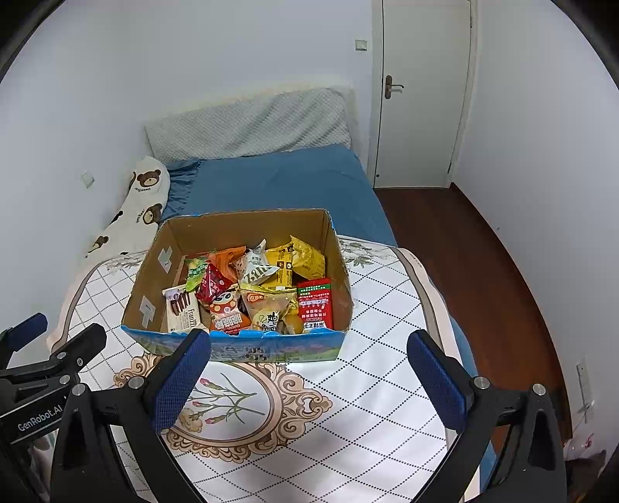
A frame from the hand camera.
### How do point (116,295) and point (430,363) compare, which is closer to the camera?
point (430,363)

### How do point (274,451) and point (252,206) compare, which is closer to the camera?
point (274,451)

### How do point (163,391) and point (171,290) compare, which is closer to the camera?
point (163,391)

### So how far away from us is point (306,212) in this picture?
17.7 inches

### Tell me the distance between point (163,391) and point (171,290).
15.7 inches

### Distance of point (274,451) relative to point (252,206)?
43.2 inches

